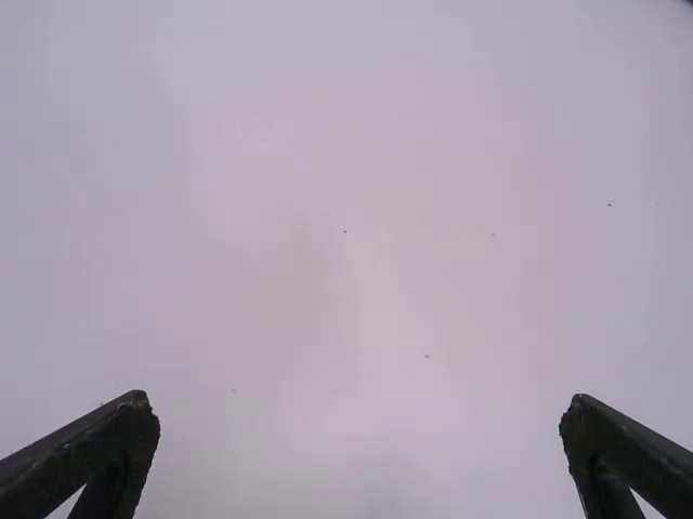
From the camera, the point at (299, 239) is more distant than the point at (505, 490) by 1.5 in.
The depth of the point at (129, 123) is 9.1 in.
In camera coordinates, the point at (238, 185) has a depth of 8.8 in.
